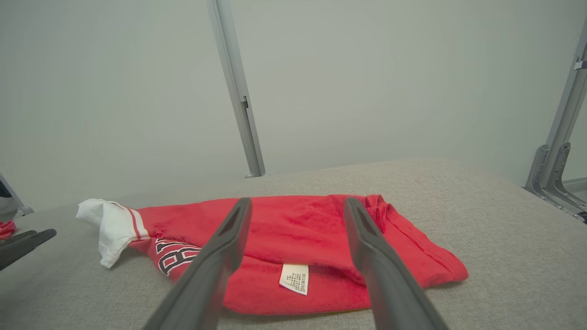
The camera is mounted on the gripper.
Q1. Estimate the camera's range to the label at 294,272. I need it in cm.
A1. 20.8 cm.

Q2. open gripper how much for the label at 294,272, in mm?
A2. 25 mm.

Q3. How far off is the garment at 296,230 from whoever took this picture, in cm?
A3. 24.8 cm.

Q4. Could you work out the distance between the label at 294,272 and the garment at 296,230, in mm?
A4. 50 mm.

